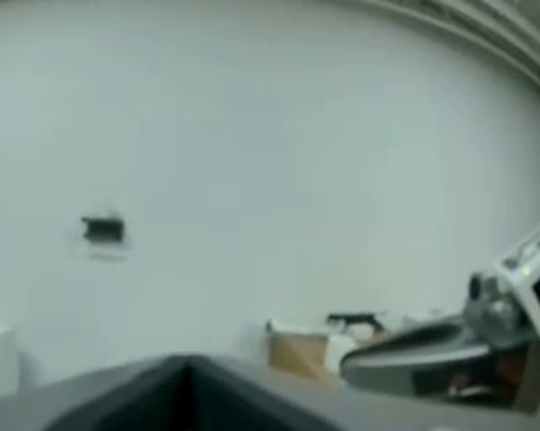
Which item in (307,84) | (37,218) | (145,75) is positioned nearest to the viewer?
(37,218)

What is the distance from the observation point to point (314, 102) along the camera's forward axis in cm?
136.4

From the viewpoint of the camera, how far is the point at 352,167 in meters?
1.408

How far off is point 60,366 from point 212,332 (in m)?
0.755

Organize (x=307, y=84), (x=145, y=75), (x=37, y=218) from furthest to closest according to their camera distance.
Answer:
(x=307, y=84) → (x=145, y=75) → (x=37, y=218)

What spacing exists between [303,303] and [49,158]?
4.514ft

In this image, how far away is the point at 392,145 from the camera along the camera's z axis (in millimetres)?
1497

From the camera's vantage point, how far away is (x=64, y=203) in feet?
3.193

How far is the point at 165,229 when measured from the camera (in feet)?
3.657

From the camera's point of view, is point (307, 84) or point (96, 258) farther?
point (307, 84)

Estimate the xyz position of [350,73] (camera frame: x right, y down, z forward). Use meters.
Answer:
(0.466, -0.760, 1.447)

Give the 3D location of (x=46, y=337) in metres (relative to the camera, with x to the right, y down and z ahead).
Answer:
(-0.988, 0.582, 0.901)

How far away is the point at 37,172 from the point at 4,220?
0.286 m

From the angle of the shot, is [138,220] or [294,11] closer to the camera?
[138,220]

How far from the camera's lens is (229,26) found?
1254mm

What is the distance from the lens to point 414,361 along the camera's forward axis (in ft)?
0.555

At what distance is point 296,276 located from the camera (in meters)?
1.288

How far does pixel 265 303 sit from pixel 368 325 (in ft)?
1.672

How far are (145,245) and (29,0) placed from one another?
1.597 m

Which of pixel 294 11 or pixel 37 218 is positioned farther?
pixel 294 11

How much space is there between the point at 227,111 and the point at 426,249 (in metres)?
1.302

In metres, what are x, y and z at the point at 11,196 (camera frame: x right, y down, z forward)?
(-1.165, -0.101, 0.887)

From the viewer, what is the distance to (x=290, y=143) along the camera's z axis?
51.64 inches
